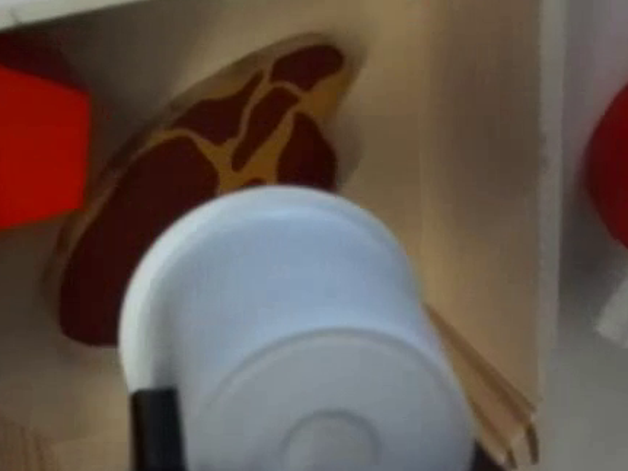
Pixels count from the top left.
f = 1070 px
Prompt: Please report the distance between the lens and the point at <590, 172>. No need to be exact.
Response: 30 centimetres

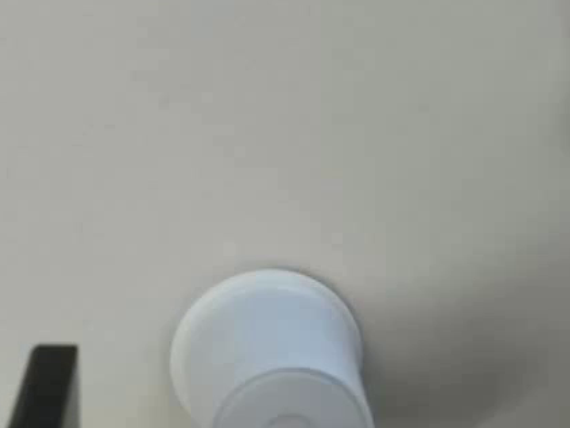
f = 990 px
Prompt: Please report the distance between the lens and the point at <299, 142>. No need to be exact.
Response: 25 centimetres

